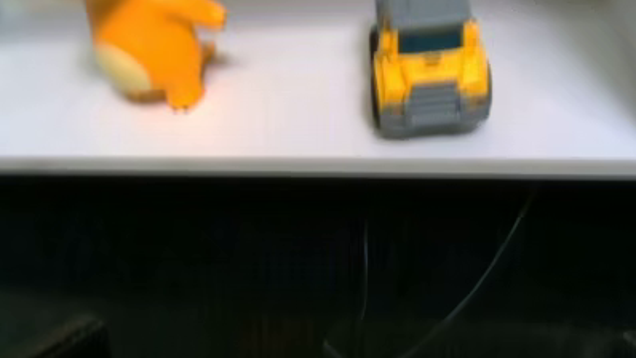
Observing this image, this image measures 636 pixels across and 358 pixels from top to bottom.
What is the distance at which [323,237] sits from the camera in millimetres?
366

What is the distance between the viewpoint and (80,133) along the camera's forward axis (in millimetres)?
345

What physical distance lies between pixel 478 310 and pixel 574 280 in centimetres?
6.3

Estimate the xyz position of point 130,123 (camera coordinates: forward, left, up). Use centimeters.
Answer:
(34.4, 12.3, 3.6)

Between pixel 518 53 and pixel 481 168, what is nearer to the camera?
pixel 481 168

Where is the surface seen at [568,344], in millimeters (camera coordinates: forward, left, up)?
(283, -141, -93)

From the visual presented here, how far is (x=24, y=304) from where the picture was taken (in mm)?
369

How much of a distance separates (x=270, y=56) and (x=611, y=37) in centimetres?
22.4

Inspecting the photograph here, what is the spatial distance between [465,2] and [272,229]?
20.5 cm

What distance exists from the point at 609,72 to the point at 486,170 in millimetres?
103

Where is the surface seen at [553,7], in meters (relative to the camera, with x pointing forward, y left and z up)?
(0.361, -0.165, 0.120)

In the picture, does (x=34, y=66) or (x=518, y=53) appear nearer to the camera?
(x=518, y=53)

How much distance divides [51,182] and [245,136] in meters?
0.240

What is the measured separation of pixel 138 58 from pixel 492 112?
20.9 cm

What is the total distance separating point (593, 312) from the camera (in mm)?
294

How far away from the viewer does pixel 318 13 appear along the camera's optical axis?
1.335 feet

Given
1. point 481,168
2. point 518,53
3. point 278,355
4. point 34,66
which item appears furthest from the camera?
point 34,66

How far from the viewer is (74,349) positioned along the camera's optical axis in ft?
0.283

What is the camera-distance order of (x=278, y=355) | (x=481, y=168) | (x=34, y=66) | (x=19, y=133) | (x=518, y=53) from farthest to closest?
(x=34, y=66), (x=19, y=133), (x=518, y=53), (x=278, y=355), (x=481, y=168)

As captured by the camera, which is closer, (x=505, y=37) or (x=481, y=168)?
(x=481, y=168)

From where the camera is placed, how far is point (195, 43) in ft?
1.083

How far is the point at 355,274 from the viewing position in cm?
34.0

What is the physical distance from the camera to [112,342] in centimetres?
33.4
